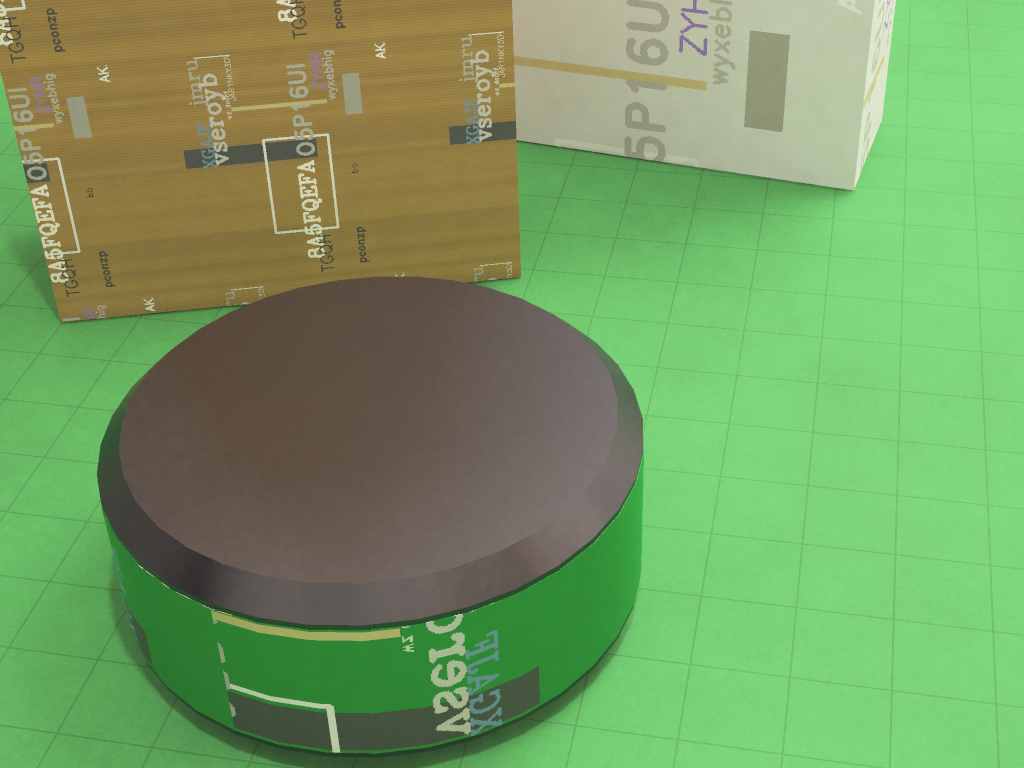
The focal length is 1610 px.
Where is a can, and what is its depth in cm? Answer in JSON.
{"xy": [376, 514], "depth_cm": 23.0}
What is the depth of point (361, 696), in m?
0.227
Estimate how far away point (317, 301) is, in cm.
27.5
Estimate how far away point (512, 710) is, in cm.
23.7
